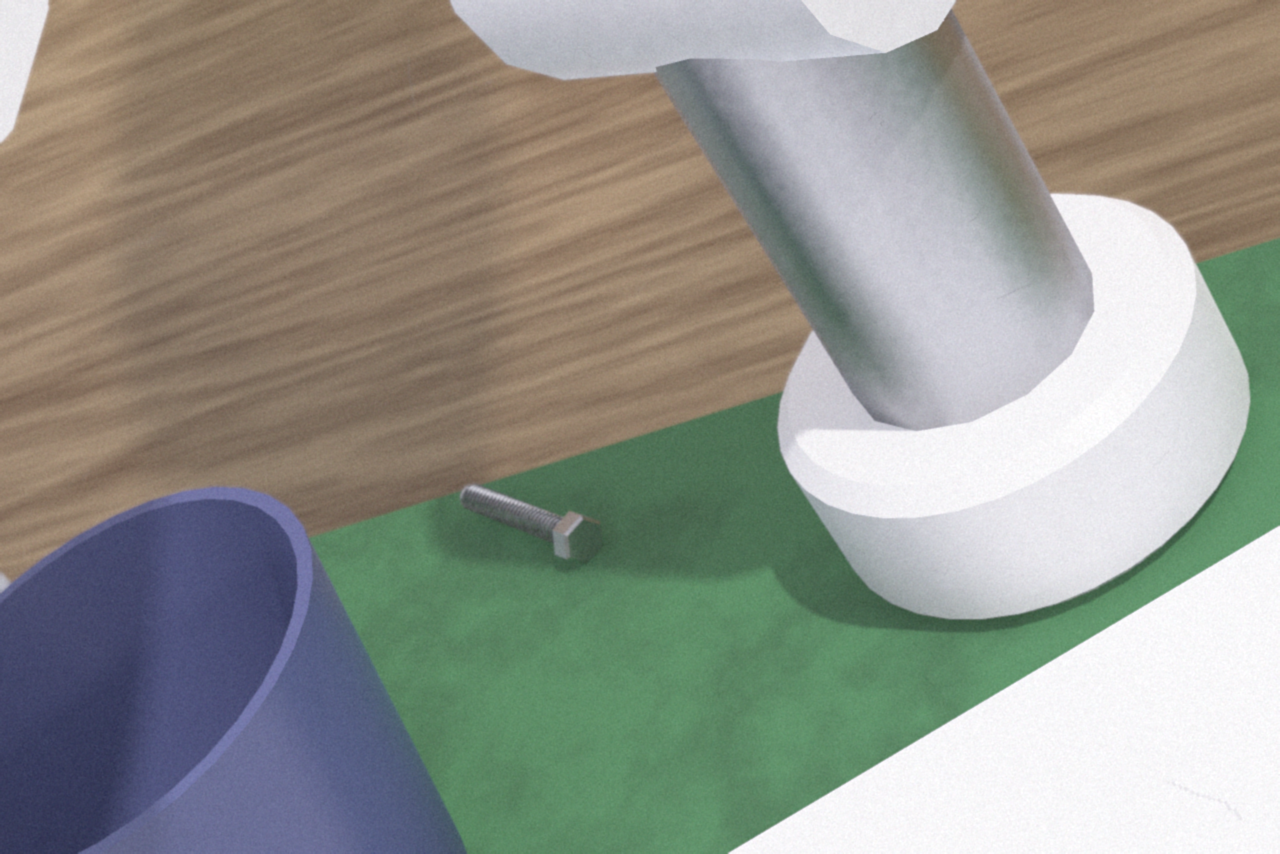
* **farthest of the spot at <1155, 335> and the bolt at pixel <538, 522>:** bolt at pixel <538, 522>
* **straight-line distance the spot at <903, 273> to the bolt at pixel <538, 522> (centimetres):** 13.7
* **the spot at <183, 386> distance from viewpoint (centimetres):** 80.9
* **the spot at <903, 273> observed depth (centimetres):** 45.6
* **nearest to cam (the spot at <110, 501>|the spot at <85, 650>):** spot at <85, 650>
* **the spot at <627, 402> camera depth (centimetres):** 79.0
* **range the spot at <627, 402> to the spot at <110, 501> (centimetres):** 17.2
